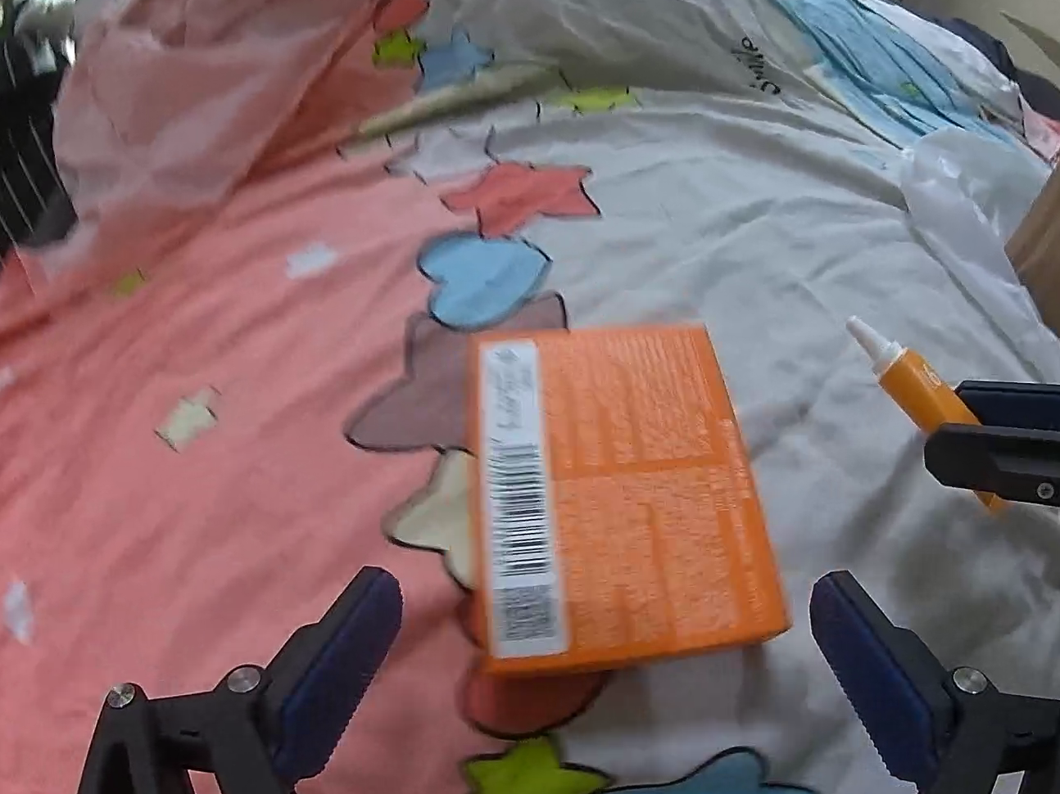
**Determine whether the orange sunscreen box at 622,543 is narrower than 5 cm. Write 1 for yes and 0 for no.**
0

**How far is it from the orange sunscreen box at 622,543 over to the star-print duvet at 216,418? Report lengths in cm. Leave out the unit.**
16.8

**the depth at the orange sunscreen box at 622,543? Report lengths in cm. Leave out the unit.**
12.0

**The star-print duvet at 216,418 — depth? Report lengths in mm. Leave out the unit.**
159

